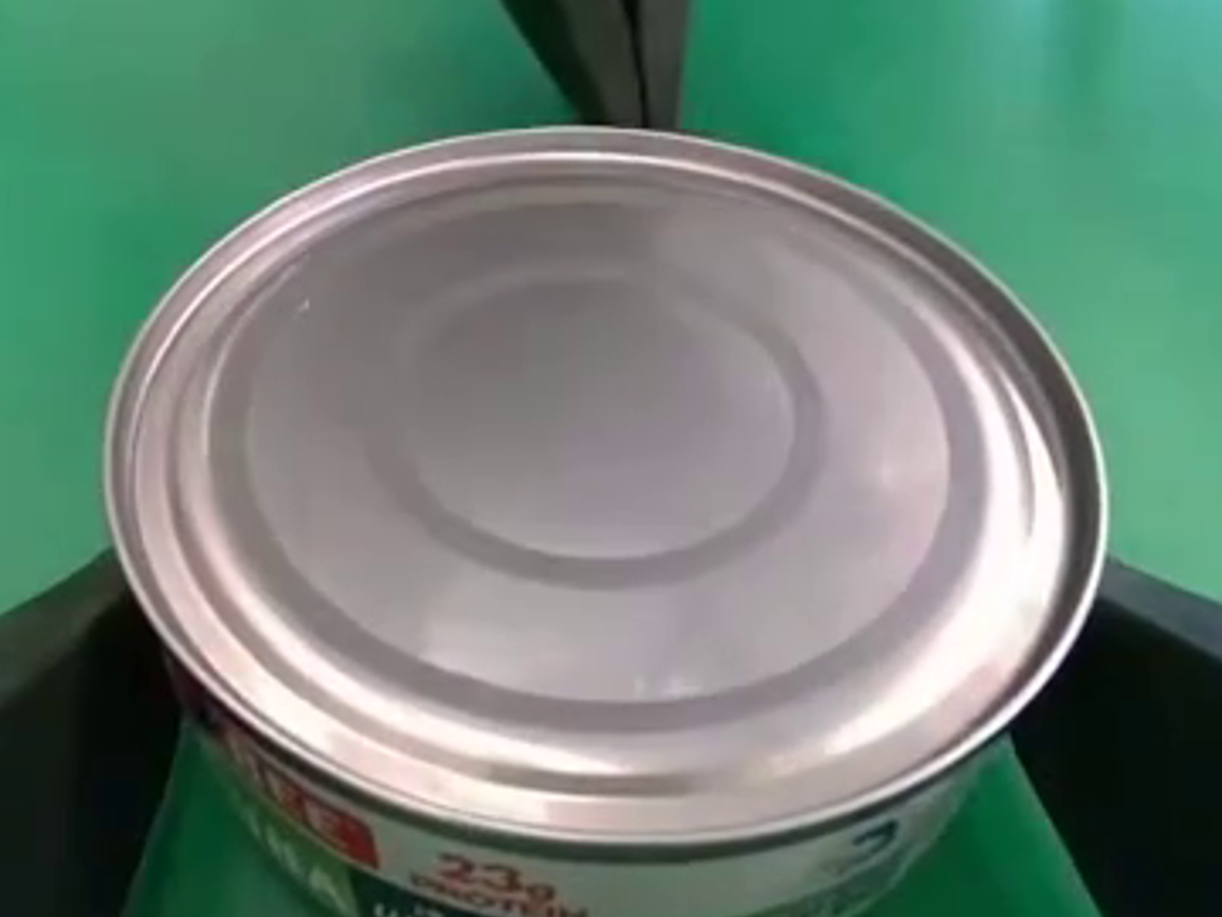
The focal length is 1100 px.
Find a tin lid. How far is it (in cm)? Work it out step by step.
Location: (612, 483)
Endpoints: (110, 487), (1101, 487)
Span in pixels = 1101 - 110 = 991 px
Real span ~ 7.8 cm
Distance = focal length * real span / span in pixels = 1100 * 7.8 / 991 = 8.7 cm
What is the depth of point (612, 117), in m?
0.169
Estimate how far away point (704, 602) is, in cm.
8.1
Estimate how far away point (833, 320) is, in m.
0.097
